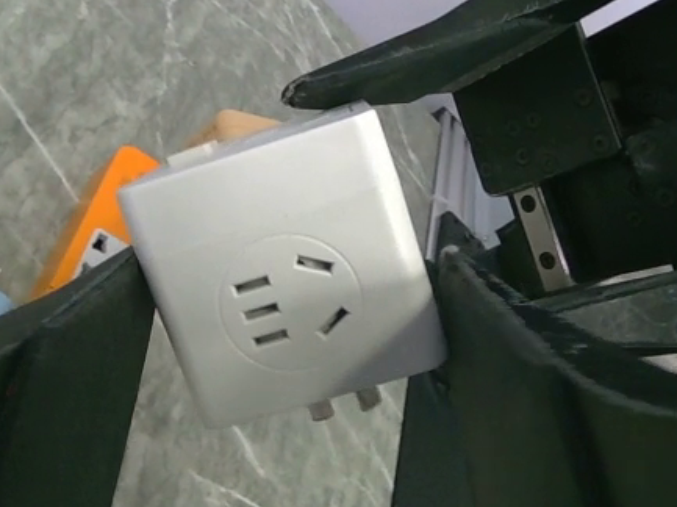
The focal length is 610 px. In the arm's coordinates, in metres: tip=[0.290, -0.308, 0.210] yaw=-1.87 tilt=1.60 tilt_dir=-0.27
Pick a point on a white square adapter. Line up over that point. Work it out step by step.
White square adapter: at (274, 243)
Where the gripper would land: (298, 261)
Error right in the image: about -0.017 m
Error up in the image: about -0.010 m, after correcting for the viewing angle (in raw pixels, the point is above the landing spot)
Image right, in the arm's axes = (cos(yaw), sin(yaw)) = (cos(-1.87), sin(-1.87)) = (-0.295, -0.956)
Image up, in the arm's axes = (-sin(yaw), cos(yaw)) = (0.956, -0.295)
Move = error right * image right + error up * image up = -0.017 * (-0.295, -0.956) + (-0.010) * (0.956, -0.295) = (-0.005, 0.019) m
Goal = tip + move = (0.290, -0.308) + (-0.005, 0.019) = (0.285, -0.289) m
Distance to move = sqrt((-0.005)^2 + 0.019^2) = 0.01965 m
Lined up to begin with (within 0.02 m)? 0.01965 < 0.02, so yes
